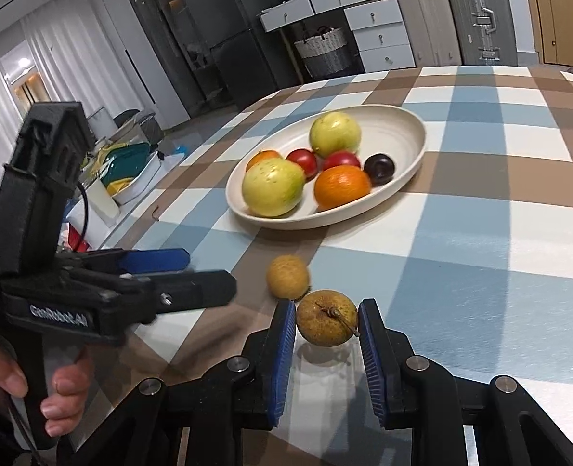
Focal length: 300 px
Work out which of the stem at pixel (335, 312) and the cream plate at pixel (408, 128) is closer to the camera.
The stem is nearer the lens.

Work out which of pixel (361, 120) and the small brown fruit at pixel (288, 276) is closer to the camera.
The small brown fruit at pixel (288, 276) is nearer the lens.

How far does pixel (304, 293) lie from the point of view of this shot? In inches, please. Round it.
Around 7 inches.

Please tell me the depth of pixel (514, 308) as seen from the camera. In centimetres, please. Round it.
Roughly 12 centimetres.

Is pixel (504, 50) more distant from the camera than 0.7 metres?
yes

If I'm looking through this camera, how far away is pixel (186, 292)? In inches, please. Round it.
It's 5 inches away.

